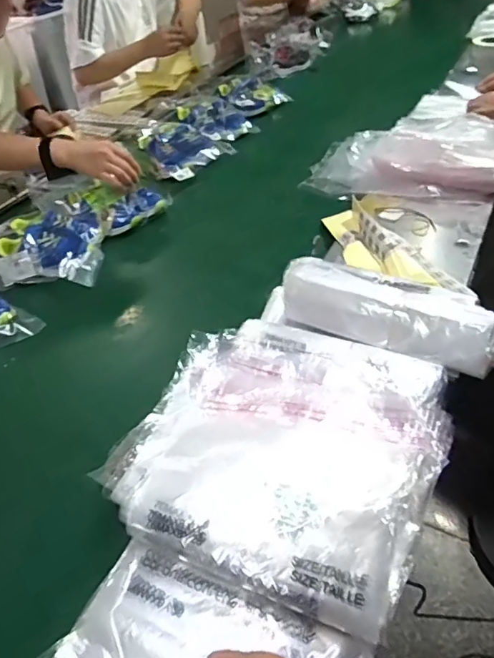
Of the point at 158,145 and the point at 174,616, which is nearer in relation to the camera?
the point at 174,616

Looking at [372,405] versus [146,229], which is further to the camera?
[146,229]

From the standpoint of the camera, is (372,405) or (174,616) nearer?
(174,616)

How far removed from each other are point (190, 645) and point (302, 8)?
2.676 meters

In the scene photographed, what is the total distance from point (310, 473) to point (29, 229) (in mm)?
748

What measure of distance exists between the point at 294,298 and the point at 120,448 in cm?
30.8

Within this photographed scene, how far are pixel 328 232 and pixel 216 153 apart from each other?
42.2 cm

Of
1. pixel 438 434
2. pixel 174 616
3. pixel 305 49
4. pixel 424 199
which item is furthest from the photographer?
pixel 305 49

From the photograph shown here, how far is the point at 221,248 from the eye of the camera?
1.033 meters

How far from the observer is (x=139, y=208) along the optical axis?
1.059 metres

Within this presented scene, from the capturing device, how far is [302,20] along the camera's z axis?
77.31 inches

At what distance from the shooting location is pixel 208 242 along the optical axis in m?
1.052

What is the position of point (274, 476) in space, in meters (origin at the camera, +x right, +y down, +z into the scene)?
(0.028, 0.152, 0.521)

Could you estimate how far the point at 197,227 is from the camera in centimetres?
109.0

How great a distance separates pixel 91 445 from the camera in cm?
100.6

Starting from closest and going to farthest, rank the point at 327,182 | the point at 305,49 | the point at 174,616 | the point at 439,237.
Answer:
the point at 174,616 → the point at 439,237 → the point at 327,182 → the point at 305,49

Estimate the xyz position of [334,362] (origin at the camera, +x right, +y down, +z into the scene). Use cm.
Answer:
(11.2, 4.3, 64.5)

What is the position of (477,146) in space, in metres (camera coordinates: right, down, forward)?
(0.498, -0.395, 1.078)

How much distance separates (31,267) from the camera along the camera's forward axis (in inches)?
36.83

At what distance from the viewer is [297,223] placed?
3.414ft

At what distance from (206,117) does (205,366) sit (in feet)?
2.959

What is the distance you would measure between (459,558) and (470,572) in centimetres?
3.4

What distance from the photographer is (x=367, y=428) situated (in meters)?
0.557
